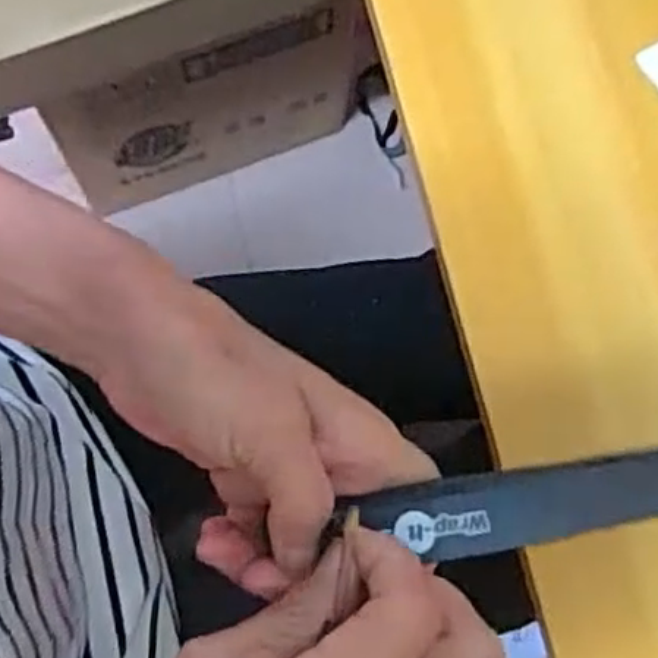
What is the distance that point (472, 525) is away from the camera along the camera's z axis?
29.8 cm

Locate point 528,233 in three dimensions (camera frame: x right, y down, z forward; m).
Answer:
(0.095, -0.045, 0.449)

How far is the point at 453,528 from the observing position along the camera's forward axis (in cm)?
29.6

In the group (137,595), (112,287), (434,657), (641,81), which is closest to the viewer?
(434,657)

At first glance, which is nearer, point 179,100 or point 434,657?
point 434,657

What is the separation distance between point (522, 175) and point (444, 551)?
0.222 metres

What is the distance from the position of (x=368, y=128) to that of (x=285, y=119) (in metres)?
0.116

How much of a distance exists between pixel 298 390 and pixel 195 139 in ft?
2.134

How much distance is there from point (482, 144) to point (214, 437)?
242 millimetres

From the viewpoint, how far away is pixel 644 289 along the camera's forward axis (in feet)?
1.446

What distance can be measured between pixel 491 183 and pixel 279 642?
0.263 meters

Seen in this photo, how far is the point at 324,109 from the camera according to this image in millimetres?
949

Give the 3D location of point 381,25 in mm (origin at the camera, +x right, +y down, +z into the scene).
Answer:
(26, -151, 465)

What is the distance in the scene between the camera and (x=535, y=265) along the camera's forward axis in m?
0.446

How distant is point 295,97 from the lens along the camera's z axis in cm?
90.4

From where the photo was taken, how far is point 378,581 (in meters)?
0.263

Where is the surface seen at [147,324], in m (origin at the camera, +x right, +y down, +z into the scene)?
(-0.053, -0.001, 0.270)

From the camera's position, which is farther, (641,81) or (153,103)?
(153,103)

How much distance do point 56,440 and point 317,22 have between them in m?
0.496

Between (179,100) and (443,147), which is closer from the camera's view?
(443,147)

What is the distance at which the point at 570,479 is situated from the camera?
31.6 centimetres

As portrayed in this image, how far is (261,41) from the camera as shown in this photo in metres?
0.786

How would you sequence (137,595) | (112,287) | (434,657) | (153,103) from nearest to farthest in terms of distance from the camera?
1. (434,657)
2. (112,287)
3. (137,595)
4. (153,103)
